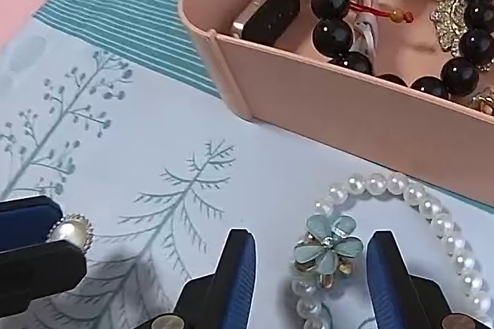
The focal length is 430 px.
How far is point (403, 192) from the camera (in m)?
0.148
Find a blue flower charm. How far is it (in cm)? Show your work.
Location: (329, 248)
Endpoints: (308, 236), (353, 260)
Apparent span = √((353 − 308)² + (260 − 236)²) = 51 px
True span ≈ 1.7 cm
Distance from the camera = focal length × true span ÷ apparent span = 430 × 1.7 ÷ 51 = 14.3 cm
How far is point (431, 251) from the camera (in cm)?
13.6
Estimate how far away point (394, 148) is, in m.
0.144
